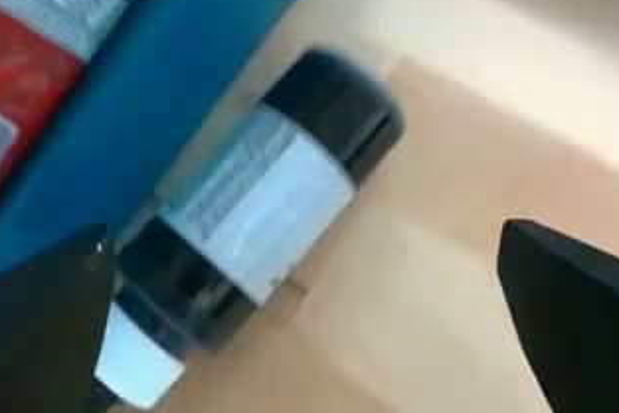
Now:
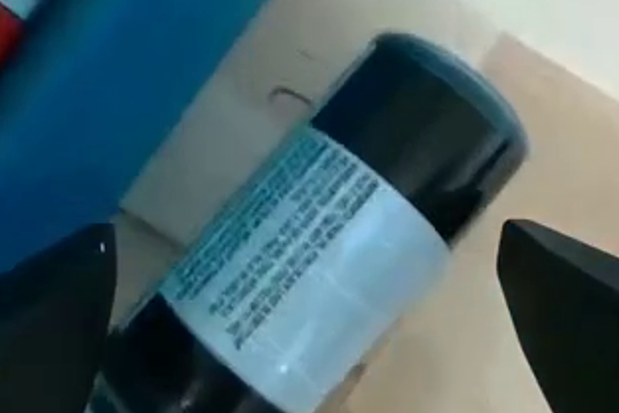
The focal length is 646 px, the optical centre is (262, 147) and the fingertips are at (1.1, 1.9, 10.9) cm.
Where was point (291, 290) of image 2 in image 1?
[241, 200]
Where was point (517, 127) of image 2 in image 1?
[396, 109]
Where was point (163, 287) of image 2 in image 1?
[160, 211]
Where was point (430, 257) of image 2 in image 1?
[337, 186]
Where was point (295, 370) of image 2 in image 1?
[245, 255]
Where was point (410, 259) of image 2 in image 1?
[323, 184]
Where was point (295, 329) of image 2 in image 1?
[243, 224]
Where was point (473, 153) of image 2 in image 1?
[365, 122]
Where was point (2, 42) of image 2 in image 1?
[71, 76]
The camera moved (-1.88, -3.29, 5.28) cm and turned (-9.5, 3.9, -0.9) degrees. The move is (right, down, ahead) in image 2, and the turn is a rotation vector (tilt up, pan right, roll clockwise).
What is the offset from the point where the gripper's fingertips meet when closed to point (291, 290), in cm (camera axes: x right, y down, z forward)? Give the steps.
In image 1: (241, 200)
Lens distortion: small
Without the rotation = (241, 200) rotated by (9.5, -3.9, 0.9) degrees = (197, 92)
Disparity in y = 92 - 290 = -198 px
Pixels from centre = 92 - 147 = -55 px
Depth = (focal length * move down - pixels from centre * move ahead) / disparity = (646 * (-3.29) - (-55) * 5.28) / (-198) = (-2125.34 - (-290.4)) / (-198) = -1834.94 / (-198) = 9.3 cm
Right of the camera = (x - centre x) * depth / focal length = (291 - 262) * 9.3 / 646 = 0.4 cm
Down from the camera = (y - centre y) * depth / focal length = (290 - 147) * 9.3 / 646 = 2.1 cm
From the fingertips = (right, down, depth) - fingertips = (0.4, 2.1, 9.3) - (1.1, 1.9, 10.9) = (-0.7, 0.2, -1.6) cm
Would closing now pinch that exact spot? yes
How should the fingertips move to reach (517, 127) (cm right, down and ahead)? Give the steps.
In image 1: (396, 109)
Lens distortion: small
Without the rotation = (396, 109) rotated by (9.5, -3.9, 0.9) degrees = (355, 2)
Disparity in x = 355 - 517 = -162 px
Pixels from centre = 355 - 262 = 93 px
Depth = (focal length * move right - pixels from centre * move ahead) / disparity = (646 * (-1.88) - 93 * 5.28) / (-162) = (-1214.48 - 491.04) / (-162) = -1705.52 / (-162) = 10.5 cm
Right of the camera = (x - centre x) * depth / focal length = (517 - 262) * 10.5 / 646 = 4.1 cm
Down from the camera = (y - centre y) * depth / focal length = (127 - 147) * 10.5 / 646 = -0.3 cm
From the fingertips = (right, down, depth) - fingertips = (4.1, -0.3, 10.5) - (1.1, 1.9, 10.9) = (3.0, -2.2, -0.4) cm
Would closing now pinch that exact spot? no
